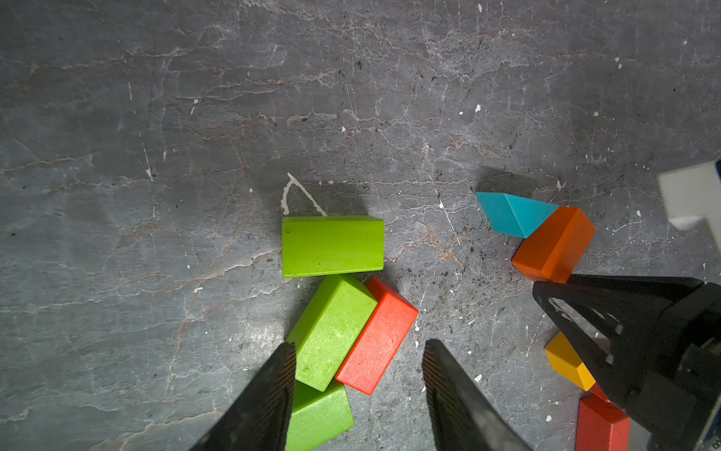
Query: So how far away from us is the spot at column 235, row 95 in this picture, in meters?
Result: about 0.150 meters
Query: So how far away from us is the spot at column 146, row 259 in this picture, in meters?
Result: about 0.145 meters
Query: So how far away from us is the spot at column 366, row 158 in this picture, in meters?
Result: about 0.177 meters
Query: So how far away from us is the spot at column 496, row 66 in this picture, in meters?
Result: about 0.200 meters
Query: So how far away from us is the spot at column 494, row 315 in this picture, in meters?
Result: about 0.225 meters
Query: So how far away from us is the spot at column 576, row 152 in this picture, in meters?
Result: about 0.235 meters
